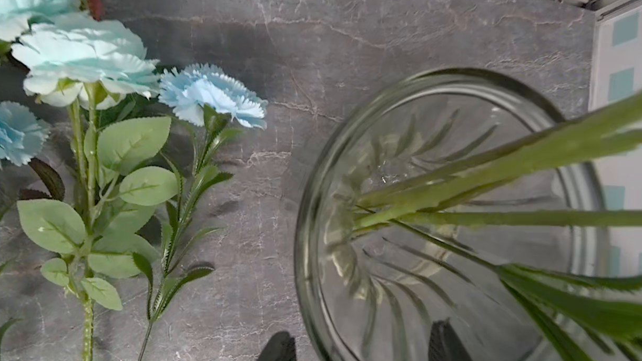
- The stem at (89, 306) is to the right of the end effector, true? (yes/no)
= no
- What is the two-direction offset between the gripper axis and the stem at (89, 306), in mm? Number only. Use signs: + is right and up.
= -194, -114
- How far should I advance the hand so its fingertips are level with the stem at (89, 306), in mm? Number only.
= 119
